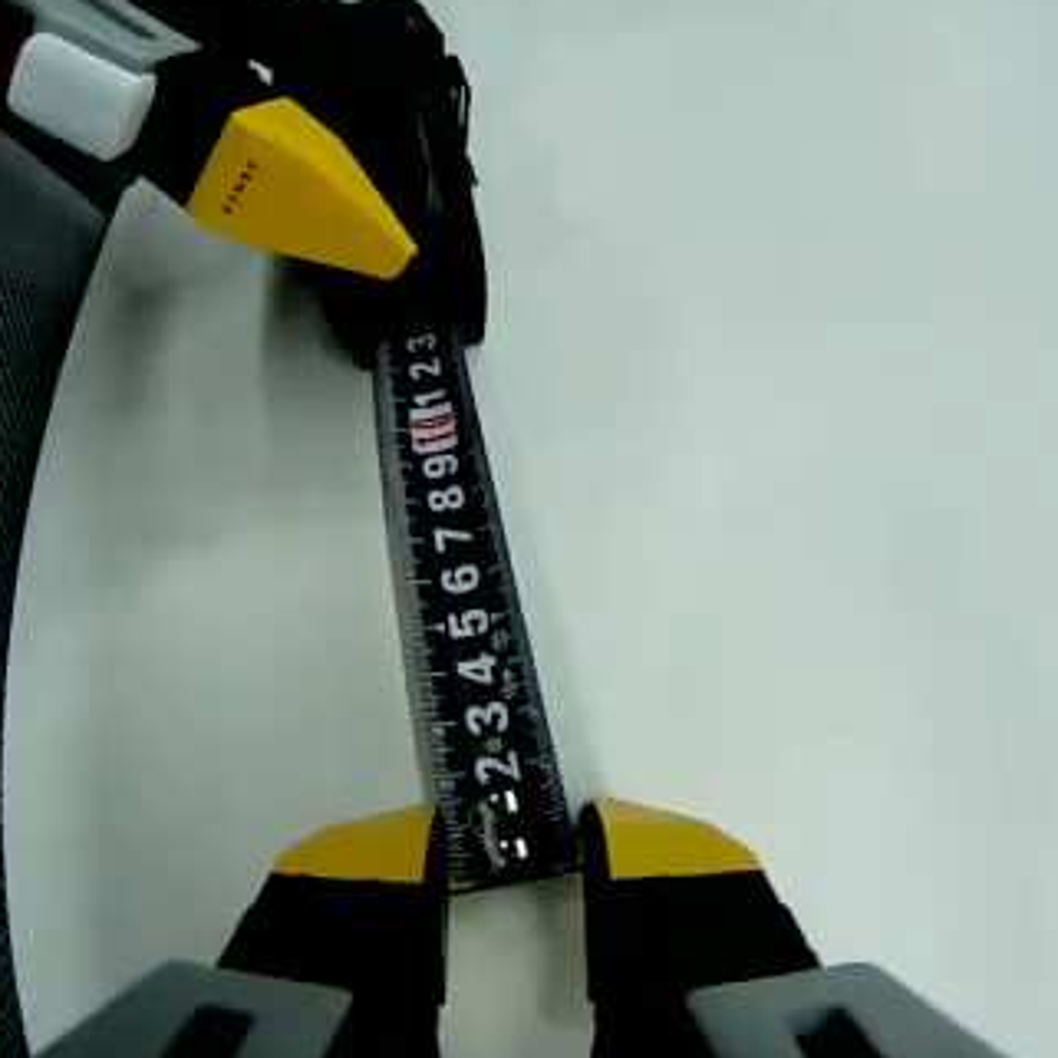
What's the range from the camera to the black tape measure located at (492, 766)? Reply in plain English.
It's roughly 117 millimetres from the lens.
Hey, how wide's the black tape measure located at (492, 766)? Reply in plain English.
It's about 23 millimetres across.
